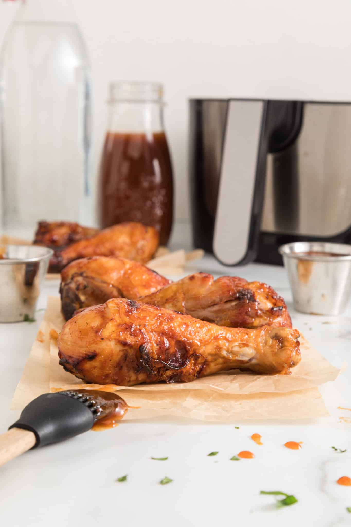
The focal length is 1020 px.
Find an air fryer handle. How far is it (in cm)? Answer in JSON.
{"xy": [241, 183], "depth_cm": 76.5}
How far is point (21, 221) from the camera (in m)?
0.98
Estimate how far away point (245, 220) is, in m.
0.76
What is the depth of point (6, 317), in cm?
65.2
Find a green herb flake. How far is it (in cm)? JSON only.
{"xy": [284, 500], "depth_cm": 42.1}
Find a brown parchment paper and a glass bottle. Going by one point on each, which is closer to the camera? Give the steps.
Brown parchment paper: at (193, 394), depth ~ 50.4 cm
Glass bottle: at (136, 159), depth ~ 87.7 cm
Compare the depths: 50.4 < 87.7
Closer: brown parchment paper
